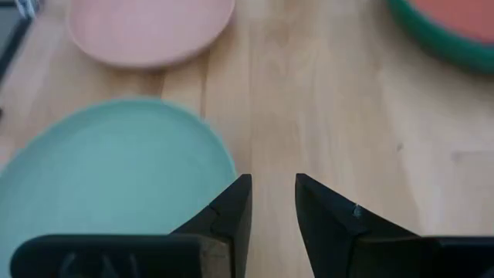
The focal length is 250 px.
TCP lateral offset to the teal plate located at 127,167: left: 12 centimetres
depth to the teal plate located at 127,167: 23 centimetres
